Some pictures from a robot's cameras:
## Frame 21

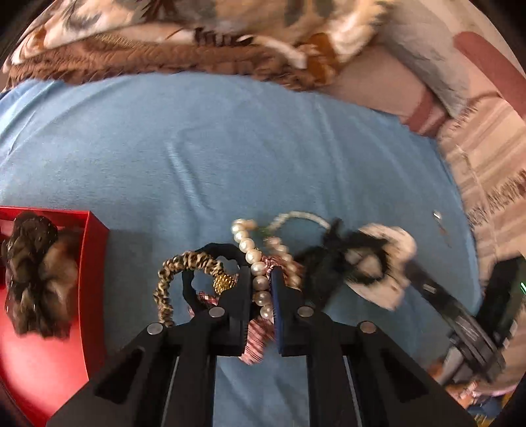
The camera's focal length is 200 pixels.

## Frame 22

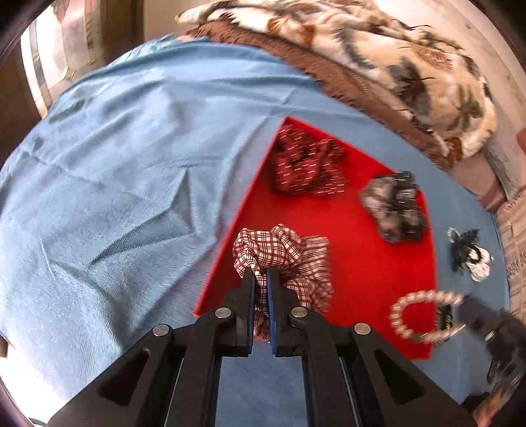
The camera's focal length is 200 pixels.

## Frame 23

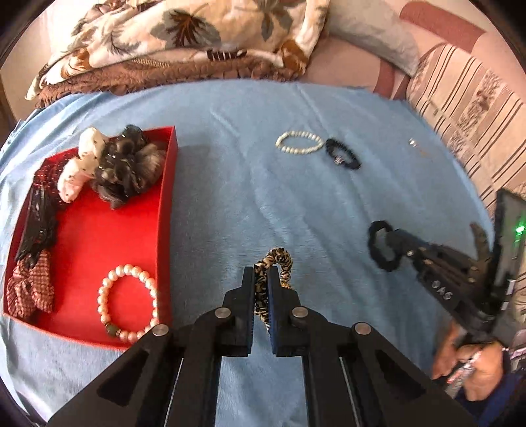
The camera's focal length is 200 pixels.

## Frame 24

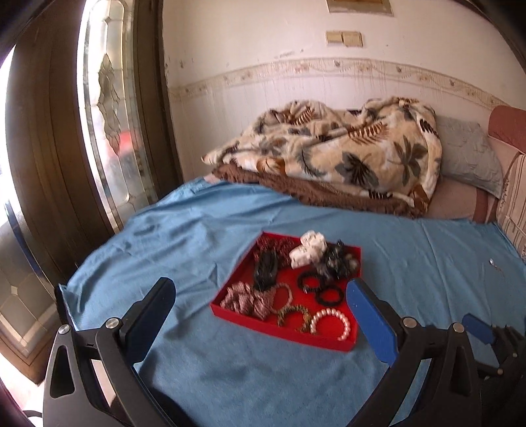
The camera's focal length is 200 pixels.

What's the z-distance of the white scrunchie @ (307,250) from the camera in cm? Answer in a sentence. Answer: The distance between the camera and the white scrunchie @ (307,250) comes out to 36.4 centimeters.
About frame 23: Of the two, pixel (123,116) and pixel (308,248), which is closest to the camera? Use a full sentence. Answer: Comparing pixel (123,116) and pixel (308,248), the smaller distance from the camera belongs to pixel (308,248).
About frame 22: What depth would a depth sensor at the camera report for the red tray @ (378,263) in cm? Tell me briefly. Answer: The red tray @ (378,263) is at a depth of 18.9 centimeters.
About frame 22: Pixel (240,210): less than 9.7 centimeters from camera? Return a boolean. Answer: False
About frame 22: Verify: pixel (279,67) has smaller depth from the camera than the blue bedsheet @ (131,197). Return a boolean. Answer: False
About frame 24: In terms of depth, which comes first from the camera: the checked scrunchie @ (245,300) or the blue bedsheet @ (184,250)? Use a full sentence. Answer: Depth-wise, of the checked scrunchie @ (245,300) and the blue bedsheet @ (184,250), the nearer is the checked scrunchie.
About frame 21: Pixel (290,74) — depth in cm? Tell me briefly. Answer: From the lens, pixel (290,74) is about 26.0 centimeters away.
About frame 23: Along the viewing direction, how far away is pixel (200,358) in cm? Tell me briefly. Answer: Looking through the camera, pixel (200,358) is about 4.9 centimeters away.
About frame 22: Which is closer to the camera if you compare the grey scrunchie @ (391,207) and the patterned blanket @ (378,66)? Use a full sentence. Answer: Checking the grey scrunchie @ (391,207) against the patterned blanket @ (378,66), the one with less depth is the grey scrunchie.
